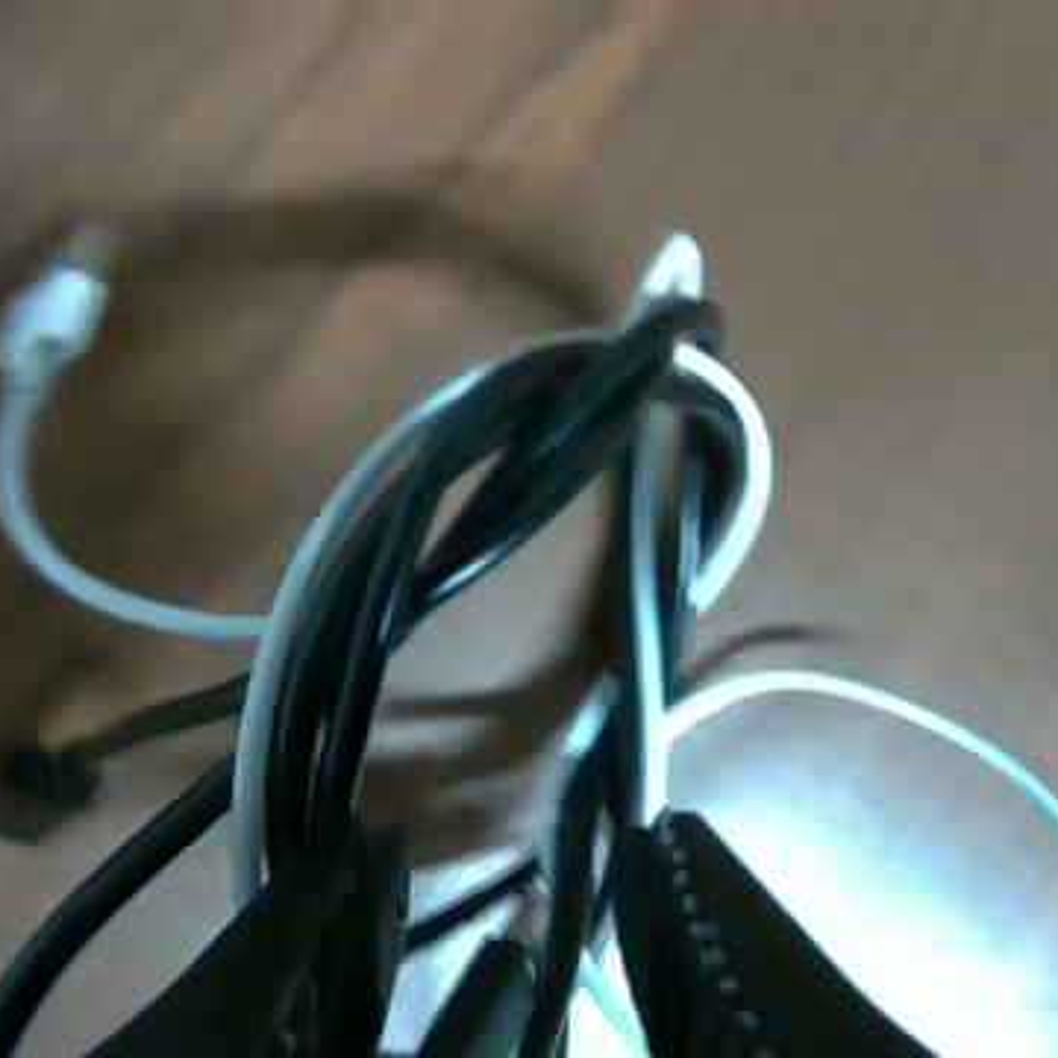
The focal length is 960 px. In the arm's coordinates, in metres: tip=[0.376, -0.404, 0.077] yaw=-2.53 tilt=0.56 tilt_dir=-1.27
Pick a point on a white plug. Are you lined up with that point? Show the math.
White plug: at (42, 304)
Spot straight below the gripper: (424, 749)
Error right in the image ≈ -0.067 m
Error up in the image ≈ 0.076 m
Image right, in the arm's axes = (cos(yaw), sin(yaw)) = (cos(-2.53), sin(-2.53)) = (-0.819, -0.574)
Image up, in the arm's axes = (-sin(yaw), cos(yaw)) = (0.574, -0.819)
Move = error right × image right + error up × image up = -0.067 × (-0.819, -0.574) + 0.076 × (0.574, -0.819) = (0.098, -0.024) m
Goal = tip + move = (0.376, -0.404) + (0.098, -0.024) = (0.474, -0.428) m
Distance to move = √(0.098² + (-0.024)²) = 0.101 m
Lined up (within 0.02 m)? 0.101 ≥ 0.02, so no
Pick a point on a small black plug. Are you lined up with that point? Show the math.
Small black plug: at (24, 786)
Spot straight below the gripper: (424, 749)
Error right in the image ≈ -0.067 m
Error up in the image ≈ -0.005 m
Image right, in the arm's axes = (cos(yaw), sin(yaw)) = (cos(-2.53), sin(-2.53)) = (-0.819, -0.574)
Image up, in the arm's axes = (-sin(yaw), cos(yaw)) = (0.574, -0.819)
Move = error right × image right + error up × image up = -0.067 × (-0.819, -0.574) + (-0.005) × (0.574, -0.819) = (0.052, 0.043) m
Goal = tip + move = (0.376, -0.404) + (0.052, 0.043) = (0.428, -0.361) m
Distance to move = √(0.052² + 0.043²) = 0.067 m
Lined up (within 0.02 m)? 0.067 ≥ 0.02, so no
